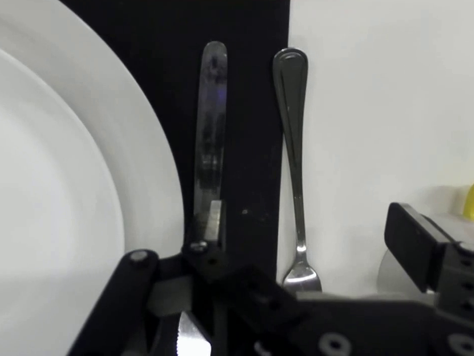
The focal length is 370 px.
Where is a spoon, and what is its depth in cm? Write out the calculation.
Location: (295, 159)
Edge pixels: (287, 48), (302, 291)
Span in the image = √((302 - 287)² + (291 - 48)²) = 243 px
Physical span ≈ 14.3 cm
Distance = focal length · physical span / span in the image = 370 · 14.3 / 243 = 21.8 cm
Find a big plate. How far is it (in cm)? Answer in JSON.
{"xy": [149, 169], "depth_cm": 17.4}
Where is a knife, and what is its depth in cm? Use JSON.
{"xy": [211, 124], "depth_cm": 19.3}
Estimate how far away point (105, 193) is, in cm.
17.3
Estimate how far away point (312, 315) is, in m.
0.085
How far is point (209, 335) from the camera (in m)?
0.108
